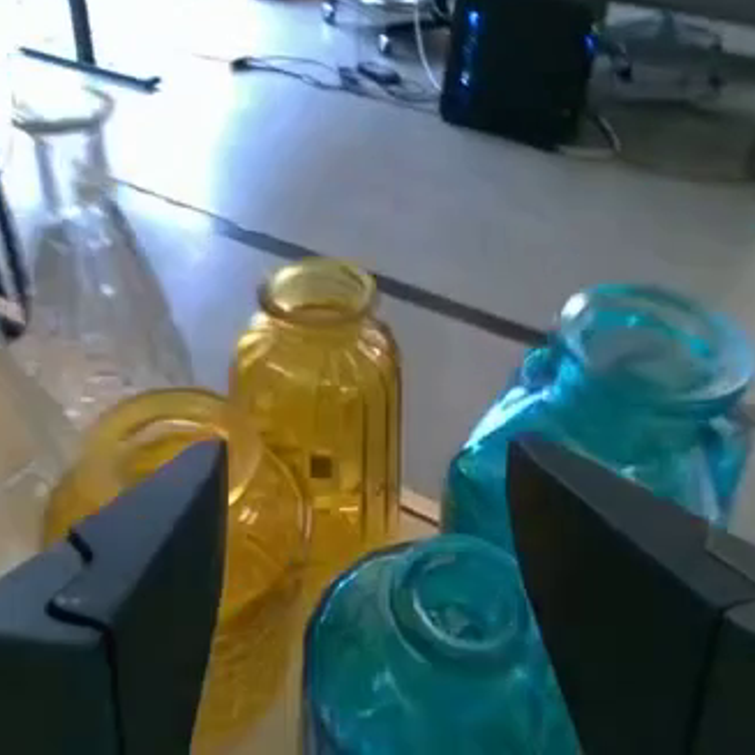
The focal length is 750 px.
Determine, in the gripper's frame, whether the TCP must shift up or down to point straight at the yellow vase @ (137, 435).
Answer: down
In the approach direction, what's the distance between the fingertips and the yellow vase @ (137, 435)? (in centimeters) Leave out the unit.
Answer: 7.4
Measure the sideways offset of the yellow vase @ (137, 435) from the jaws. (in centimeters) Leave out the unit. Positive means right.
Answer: -5.1
